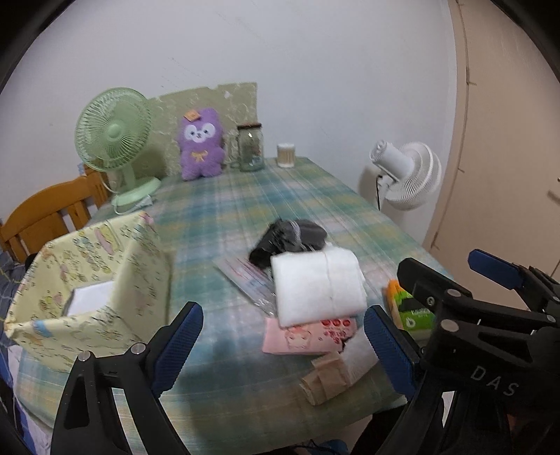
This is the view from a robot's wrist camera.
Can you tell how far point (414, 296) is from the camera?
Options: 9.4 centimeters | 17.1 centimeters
9.4 centimeters
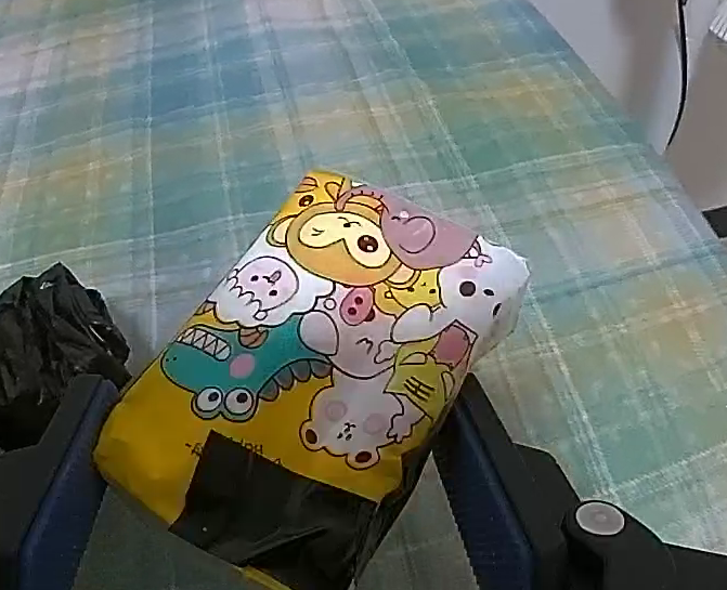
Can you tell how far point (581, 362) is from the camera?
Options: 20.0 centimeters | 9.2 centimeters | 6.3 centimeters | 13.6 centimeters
20.0 centimeters
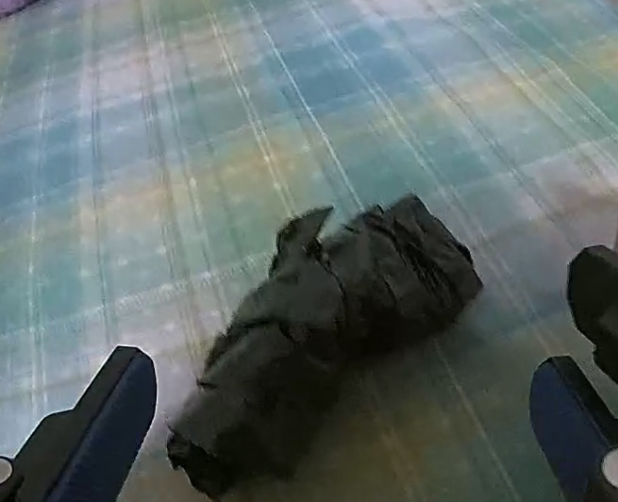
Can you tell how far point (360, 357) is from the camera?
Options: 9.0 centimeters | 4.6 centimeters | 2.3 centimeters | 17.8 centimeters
17.8 centimeters
